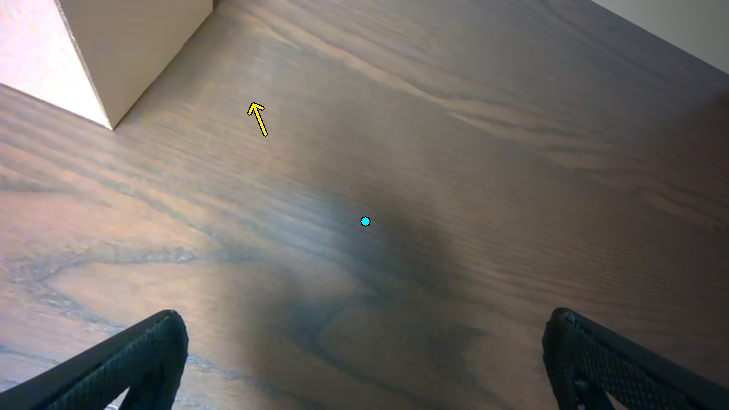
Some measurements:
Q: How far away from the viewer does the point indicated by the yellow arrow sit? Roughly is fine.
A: 271 mm.
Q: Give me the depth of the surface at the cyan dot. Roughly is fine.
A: 260 mm.
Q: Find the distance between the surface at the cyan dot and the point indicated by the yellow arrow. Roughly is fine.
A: 119 mm.
